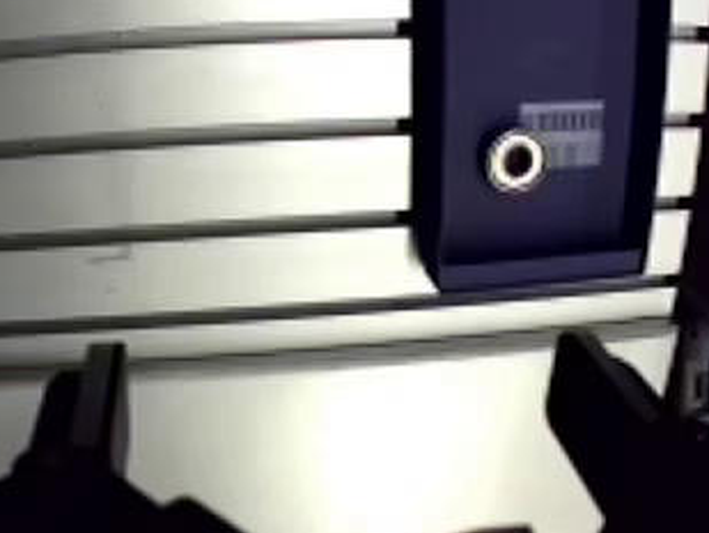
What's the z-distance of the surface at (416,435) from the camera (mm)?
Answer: About 519 mm
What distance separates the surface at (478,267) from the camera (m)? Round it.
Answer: About 0.46 m
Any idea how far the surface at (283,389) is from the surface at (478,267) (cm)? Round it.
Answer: About 13 cm
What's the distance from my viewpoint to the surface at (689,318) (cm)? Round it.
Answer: About 54 cm
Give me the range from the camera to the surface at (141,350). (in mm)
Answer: About 466 mm
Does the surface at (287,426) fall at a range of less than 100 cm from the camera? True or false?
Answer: True
